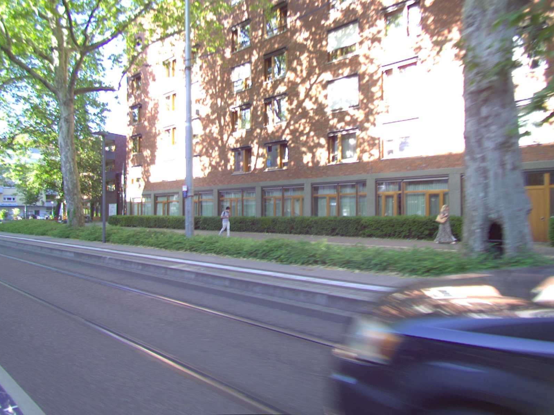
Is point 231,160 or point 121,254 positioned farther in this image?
point 231,160

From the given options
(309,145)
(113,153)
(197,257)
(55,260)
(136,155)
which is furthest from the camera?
(113,153)

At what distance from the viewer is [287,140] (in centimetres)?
2288

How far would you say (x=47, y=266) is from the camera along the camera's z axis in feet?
32.9

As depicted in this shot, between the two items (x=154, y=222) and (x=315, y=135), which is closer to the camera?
(x=315, y=135)

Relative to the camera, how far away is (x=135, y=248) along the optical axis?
12536 mm

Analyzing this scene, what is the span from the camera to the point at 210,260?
897 centimetres

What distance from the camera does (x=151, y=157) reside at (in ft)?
107

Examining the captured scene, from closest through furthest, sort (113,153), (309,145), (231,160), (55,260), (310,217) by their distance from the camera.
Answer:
(55,260), (310,217), (309,145), (231,160), (113,153)

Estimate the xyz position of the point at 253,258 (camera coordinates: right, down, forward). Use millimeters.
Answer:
(-621, 1297, 9002)

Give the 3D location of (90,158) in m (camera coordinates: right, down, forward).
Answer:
(-25.88, -6.67, 46.42)

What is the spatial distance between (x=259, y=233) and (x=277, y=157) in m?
5.20

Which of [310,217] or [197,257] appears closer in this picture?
[197,257]

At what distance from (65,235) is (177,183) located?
1400 centimetres

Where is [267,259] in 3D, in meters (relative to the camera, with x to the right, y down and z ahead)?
(-0.23, 1.27, 8.70)

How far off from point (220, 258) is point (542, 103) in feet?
24.3

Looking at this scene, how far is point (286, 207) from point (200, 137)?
1011 centimetres

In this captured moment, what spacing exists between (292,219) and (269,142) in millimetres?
6104

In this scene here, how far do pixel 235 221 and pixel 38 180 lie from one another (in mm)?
32538

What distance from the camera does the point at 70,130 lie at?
1779 centimetres

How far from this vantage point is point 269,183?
937 inches

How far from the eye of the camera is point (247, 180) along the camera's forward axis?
986 inches

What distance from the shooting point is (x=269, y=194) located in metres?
24.5
